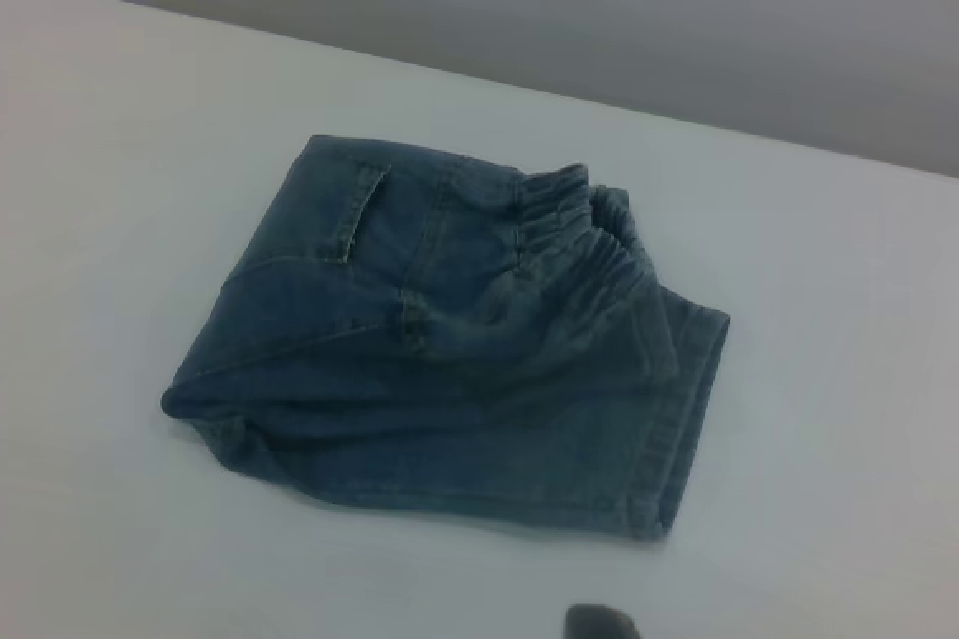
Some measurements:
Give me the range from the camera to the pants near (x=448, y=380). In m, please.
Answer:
~0.530 m
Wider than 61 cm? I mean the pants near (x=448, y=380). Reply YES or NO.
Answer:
NO
